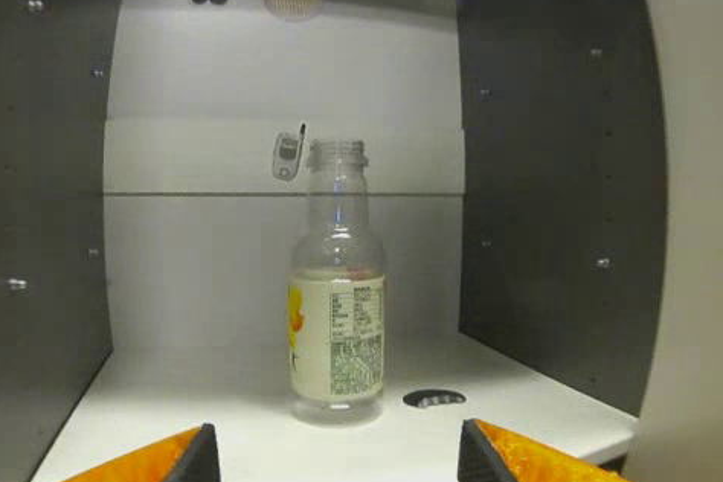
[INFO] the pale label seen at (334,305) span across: 57 mm
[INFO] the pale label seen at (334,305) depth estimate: 274 mm
